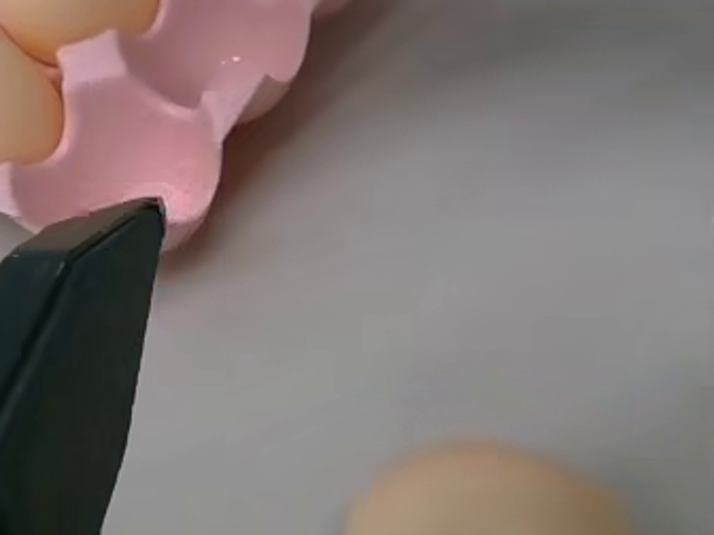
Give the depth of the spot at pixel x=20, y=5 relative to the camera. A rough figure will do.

206 millimetres

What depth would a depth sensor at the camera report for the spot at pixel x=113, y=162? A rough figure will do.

204 millimetres

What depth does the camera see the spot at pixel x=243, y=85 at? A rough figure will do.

201 millimetres

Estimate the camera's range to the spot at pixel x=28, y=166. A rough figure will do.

195 millimetres

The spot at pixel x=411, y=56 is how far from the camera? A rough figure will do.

239 millimetres

